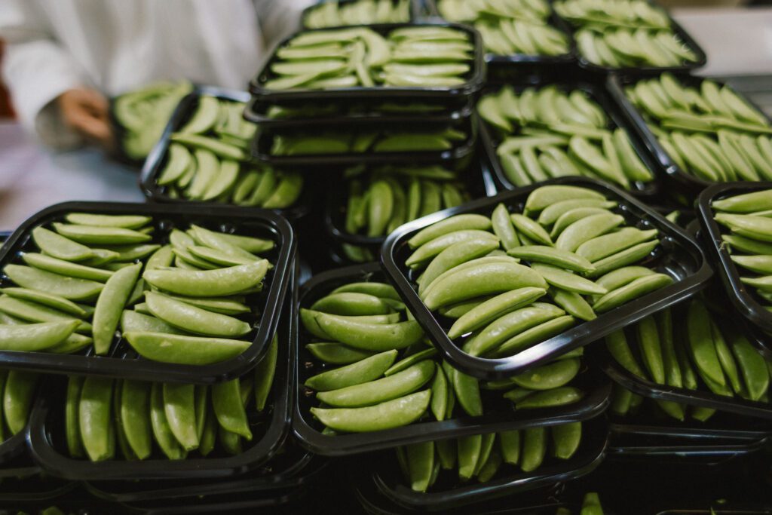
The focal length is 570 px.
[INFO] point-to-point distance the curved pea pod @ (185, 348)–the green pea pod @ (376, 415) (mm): 125
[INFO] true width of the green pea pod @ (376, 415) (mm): 16
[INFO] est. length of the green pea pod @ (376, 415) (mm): 68
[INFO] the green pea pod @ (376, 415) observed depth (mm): 364
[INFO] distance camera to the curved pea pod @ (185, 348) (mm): 348
